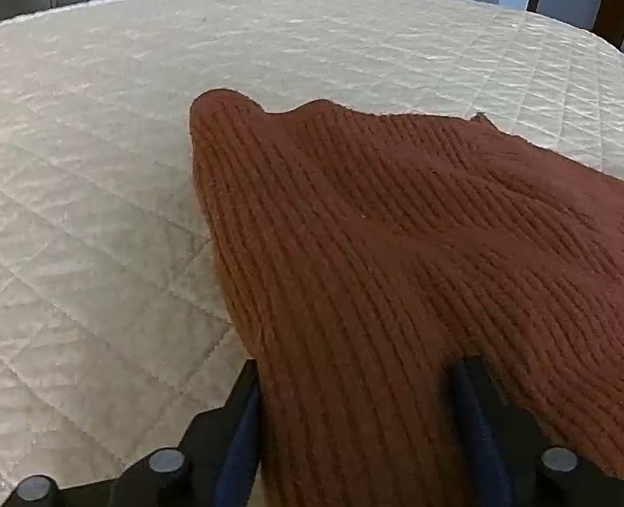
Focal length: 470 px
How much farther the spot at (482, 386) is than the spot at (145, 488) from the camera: 0.028 m.
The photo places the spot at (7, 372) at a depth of 0.133 m.
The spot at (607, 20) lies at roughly 2.215 m from the camera.
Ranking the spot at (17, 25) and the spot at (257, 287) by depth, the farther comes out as the spot at (17, 25).
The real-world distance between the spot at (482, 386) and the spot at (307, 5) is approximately 0.400 m.
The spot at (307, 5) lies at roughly 0.395 m from the camera.
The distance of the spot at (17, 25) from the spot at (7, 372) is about 0.405 m.
